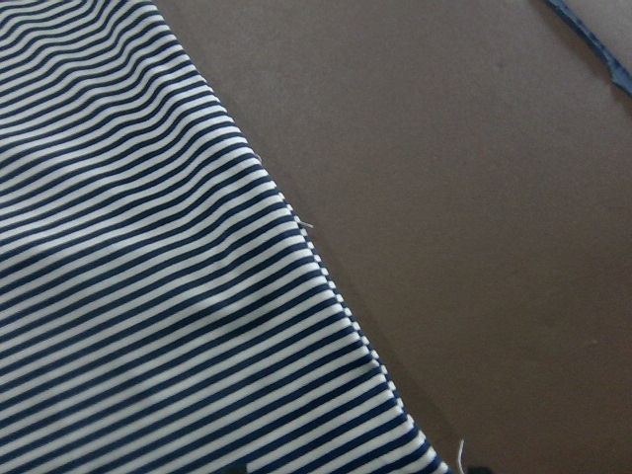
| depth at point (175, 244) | 7.5 inches |
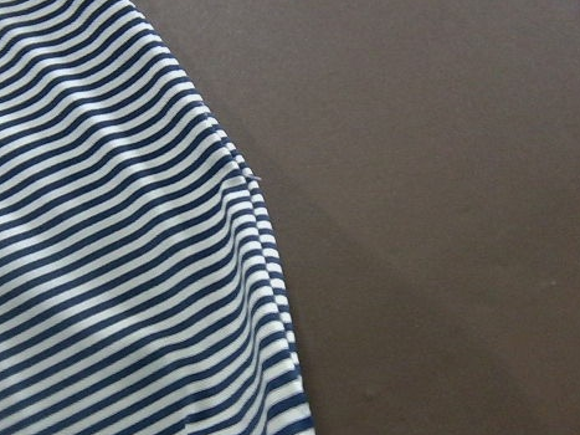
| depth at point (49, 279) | 8.1 inches |
